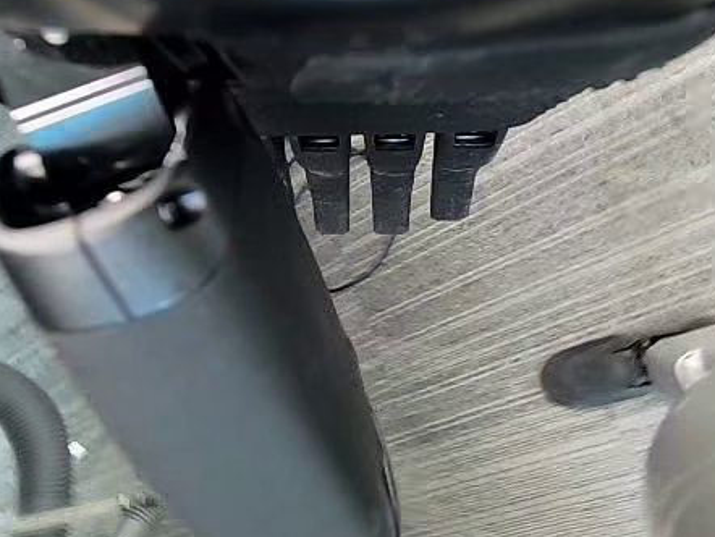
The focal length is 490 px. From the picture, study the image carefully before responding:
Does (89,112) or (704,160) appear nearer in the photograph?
(89,112)

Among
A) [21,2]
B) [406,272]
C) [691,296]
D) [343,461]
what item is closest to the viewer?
[21,2]

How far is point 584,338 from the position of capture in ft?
1.850

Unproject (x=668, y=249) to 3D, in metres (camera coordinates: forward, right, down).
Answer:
(0.532, 0.340, -0.020)

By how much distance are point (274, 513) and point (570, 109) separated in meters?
0.635

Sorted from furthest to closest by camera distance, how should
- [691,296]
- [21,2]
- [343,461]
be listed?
[691,296] > [343,461] > [21,2]

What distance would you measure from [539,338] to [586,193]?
0.182m

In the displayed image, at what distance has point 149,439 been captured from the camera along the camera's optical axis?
62mm

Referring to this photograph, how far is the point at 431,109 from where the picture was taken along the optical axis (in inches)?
3.53

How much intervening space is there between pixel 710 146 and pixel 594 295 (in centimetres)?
19.8

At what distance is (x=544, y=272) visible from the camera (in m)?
0.592

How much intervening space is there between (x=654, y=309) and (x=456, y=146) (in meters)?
0.515

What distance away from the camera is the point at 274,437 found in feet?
0.216

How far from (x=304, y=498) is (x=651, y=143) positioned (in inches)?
24.19

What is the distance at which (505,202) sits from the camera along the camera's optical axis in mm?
625

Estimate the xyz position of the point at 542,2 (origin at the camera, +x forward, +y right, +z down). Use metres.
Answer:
(0.048, 0.018, -0.026)

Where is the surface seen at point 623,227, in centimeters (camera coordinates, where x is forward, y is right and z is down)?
(55.4, 30.2, -4.6)

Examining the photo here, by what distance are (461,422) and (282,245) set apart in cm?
61.5

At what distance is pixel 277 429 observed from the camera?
6.6 cm

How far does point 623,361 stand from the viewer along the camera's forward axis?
1.666ft

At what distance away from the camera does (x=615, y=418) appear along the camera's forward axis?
552mm

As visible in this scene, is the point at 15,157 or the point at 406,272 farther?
the point at 406,272

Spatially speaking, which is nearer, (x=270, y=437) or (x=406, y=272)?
(x=270, y=437)
